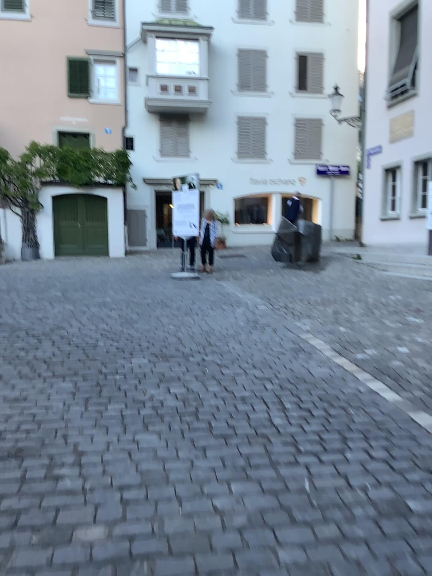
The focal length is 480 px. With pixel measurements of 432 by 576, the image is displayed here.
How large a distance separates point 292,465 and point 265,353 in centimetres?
210

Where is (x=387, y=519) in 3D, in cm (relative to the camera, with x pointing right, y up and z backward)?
(77, -107, -214)

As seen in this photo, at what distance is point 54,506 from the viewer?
2178 mm

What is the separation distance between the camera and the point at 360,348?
15.8ft

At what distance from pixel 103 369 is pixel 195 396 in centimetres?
101

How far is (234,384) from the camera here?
3791 mm

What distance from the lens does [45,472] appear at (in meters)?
2.46

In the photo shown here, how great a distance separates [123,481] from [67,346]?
8.68 feet

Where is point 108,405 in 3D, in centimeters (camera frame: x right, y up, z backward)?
(-75, -86, -334)

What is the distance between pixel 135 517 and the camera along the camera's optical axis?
2104mm

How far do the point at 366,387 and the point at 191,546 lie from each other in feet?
7.49

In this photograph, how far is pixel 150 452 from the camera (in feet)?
8.81

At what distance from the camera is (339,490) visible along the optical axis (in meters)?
2.36

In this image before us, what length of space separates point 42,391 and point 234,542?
215 cm

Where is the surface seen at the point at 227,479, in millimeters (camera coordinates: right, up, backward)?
(62, -1006, -2428)

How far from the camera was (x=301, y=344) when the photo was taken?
4.98 m

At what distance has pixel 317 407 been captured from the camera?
3.37 meters
